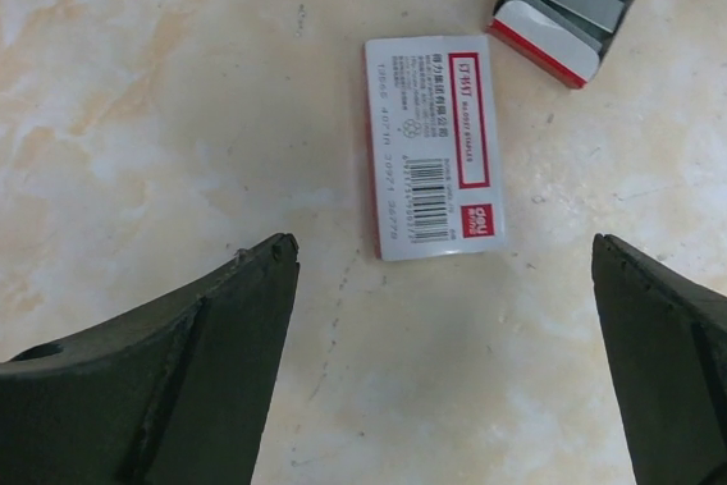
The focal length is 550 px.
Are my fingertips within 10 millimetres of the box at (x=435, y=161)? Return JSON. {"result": false}
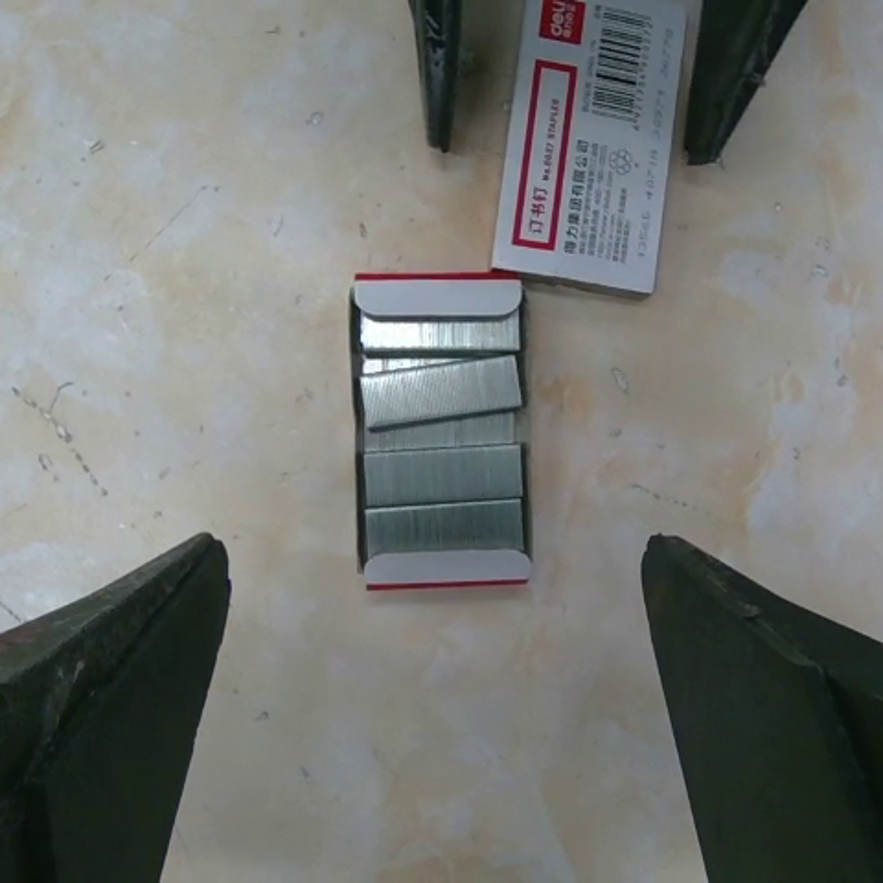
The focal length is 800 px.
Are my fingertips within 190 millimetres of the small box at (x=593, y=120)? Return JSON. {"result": true}
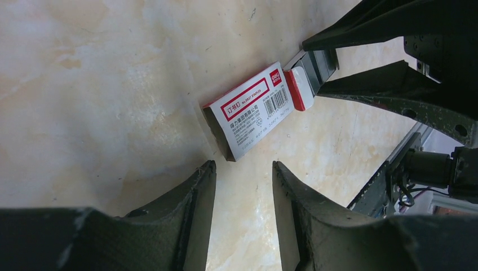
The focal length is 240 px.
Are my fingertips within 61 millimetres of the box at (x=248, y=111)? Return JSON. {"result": true}
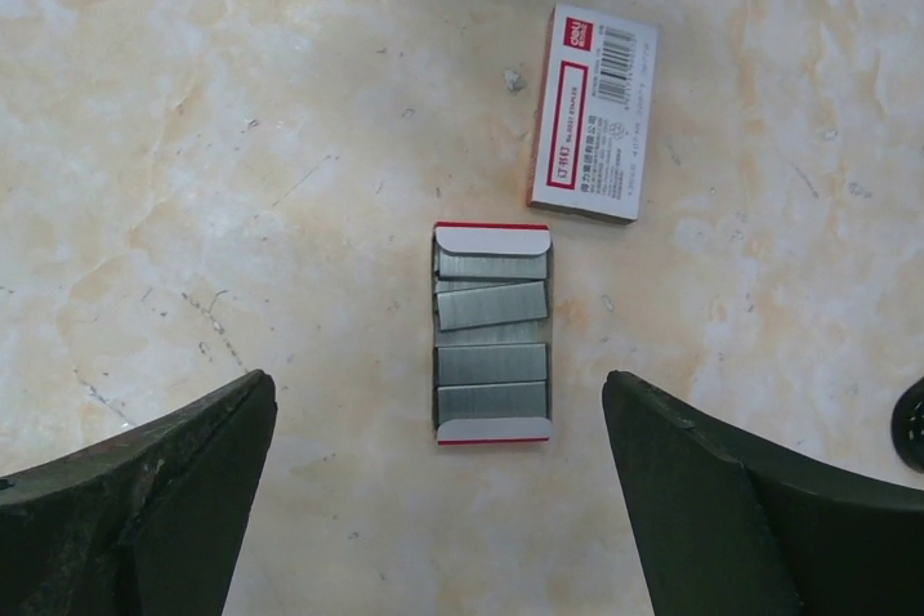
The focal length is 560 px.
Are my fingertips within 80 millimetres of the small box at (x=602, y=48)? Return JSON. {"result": false}
